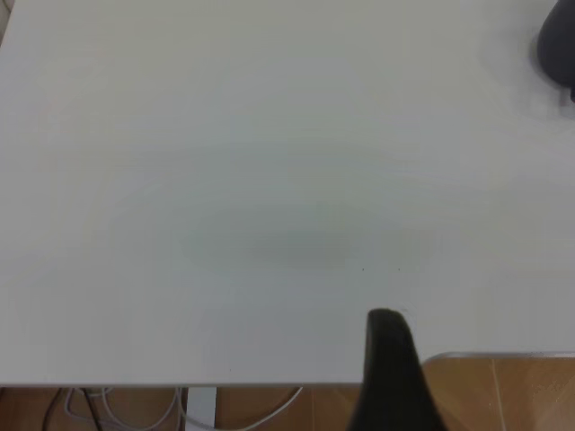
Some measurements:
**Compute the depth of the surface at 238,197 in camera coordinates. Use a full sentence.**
Relative to the camera, the surface at 238,197 sits at a depth of 52.4 cm.

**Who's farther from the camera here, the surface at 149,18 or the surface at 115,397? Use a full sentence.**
Looking at the surface at 149,18 and the surface at 115,397, the one further back is the surface at 115,397.

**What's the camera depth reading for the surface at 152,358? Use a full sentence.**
Seen from the camera, the surface at 152,358 lies at a depth of 46.1 cm.

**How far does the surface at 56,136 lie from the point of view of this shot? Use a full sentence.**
Measured from the camera, the surface at 56,136 is 55.3 cm away.

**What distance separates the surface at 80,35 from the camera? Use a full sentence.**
From the viewpoint of this photo, the surface at 80,35 is 60.7 cm away.

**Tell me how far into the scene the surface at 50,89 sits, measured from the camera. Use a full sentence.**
In camera coordinates, the surface at 50,89 has a depth of 57.7 cm.

